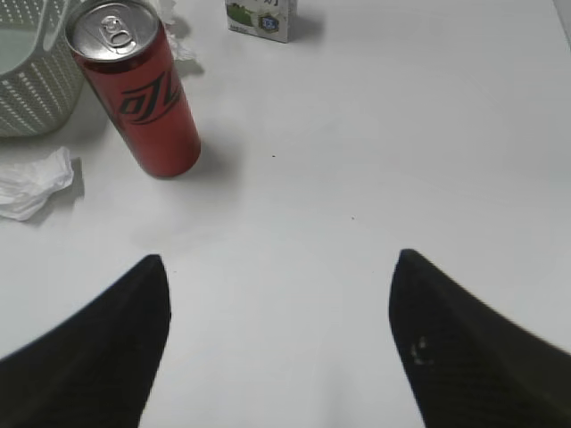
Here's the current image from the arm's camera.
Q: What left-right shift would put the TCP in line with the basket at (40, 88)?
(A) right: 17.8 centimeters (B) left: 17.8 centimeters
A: B
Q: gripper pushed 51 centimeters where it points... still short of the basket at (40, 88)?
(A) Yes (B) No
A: B
